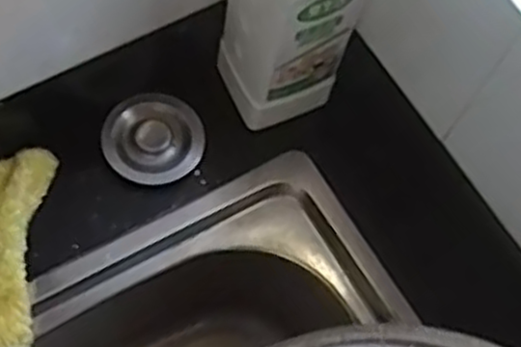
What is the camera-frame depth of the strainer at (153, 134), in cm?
63.8
